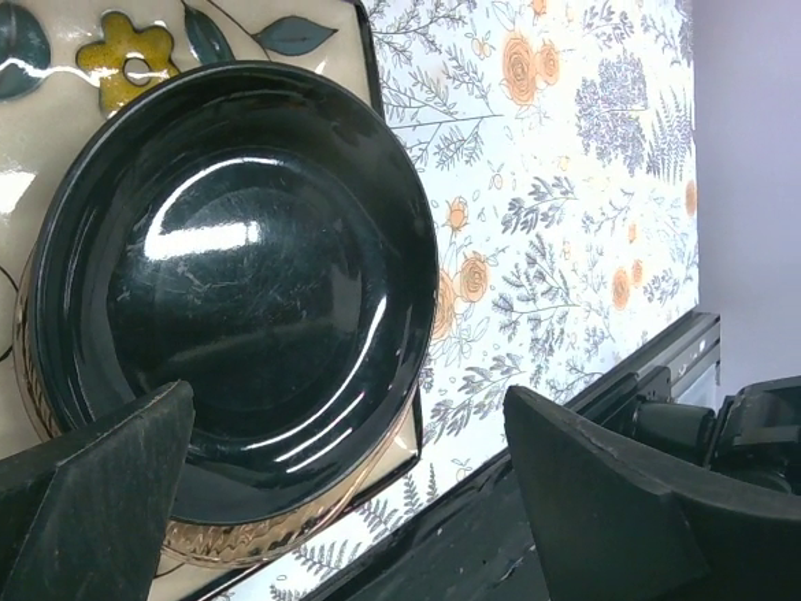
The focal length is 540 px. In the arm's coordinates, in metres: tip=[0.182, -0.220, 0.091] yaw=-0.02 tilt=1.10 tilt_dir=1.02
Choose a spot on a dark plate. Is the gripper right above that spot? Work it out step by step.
Dark plate: pixel (233, 274)
Spot straight below the gripper: (250, 385)
Error right in the image ≈ -0.010 m
Error up in the image ≈ 0.037 m
Image right, in the arm's axes = (cos(yaw), sin(yaw)) = (cos(-0.02), sin(-0.02)) = (1.000, -0.020)
Image up, in the arm's axes = (-sin(yaw), cos(yaw)) = (0.020, 1.000)
Move = error right × image right + error up × image up = -0.010 × (1.000, -0.020) + 0.037 × (0.020, 1.000) = (-0.009, 0.037) m
Target = tip + move = (0.182, -0.220) + (-0.009, 0.037) = (0.173, -0.183) m
Length of the move = √((-0.009)² + 0.037²) = 0.038 m
Lined up (within 0.02 m)? 0.038 ≥ 0.02, so no
